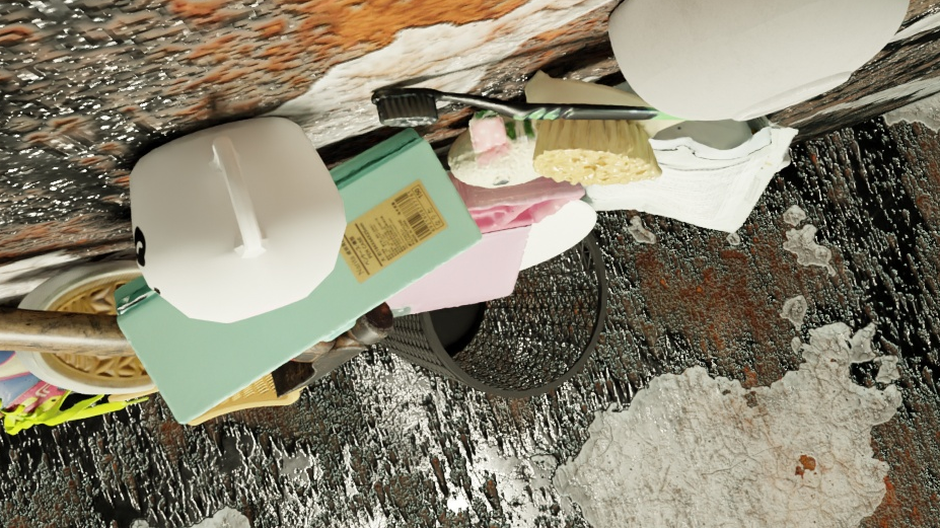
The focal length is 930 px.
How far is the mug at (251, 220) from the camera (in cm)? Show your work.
Endpoints: (131, 220), (346, 220)
Actual size ≈ 9.1 cm
Size in the image = 346 − 131 = 215 px
Depth = focal length × actual size / size in the image = 930 × 9.1 / 215 = 39.4 cm
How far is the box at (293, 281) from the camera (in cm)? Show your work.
Endpoints: (119, 328), (430, 145)
Actual size ≈ 19.2 cm
Size in the image = √((430 − 119)² + (328 − 145)²) = 361 px
Depth = focal length × actual size / size in the image = 930 × 19.2 / 361 = 49.5 cm
